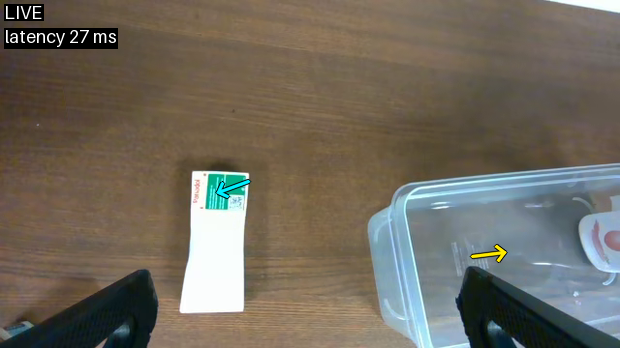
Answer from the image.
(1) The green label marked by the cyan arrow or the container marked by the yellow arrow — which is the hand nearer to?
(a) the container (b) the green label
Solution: b
